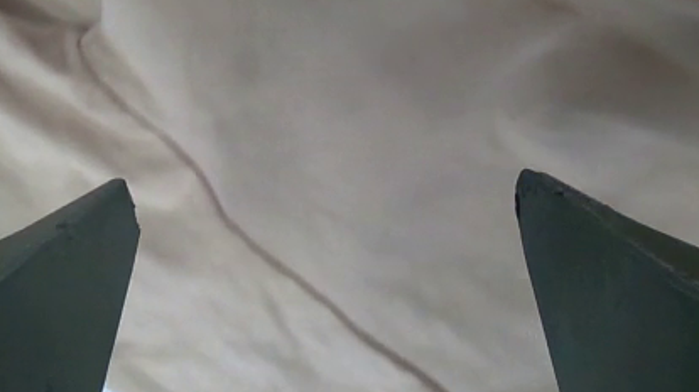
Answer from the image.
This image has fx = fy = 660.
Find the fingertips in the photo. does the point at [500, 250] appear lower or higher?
Lower.
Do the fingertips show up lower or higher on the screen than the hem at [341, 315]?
Higher.
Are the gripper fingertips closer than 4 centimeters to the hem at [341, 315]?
No.
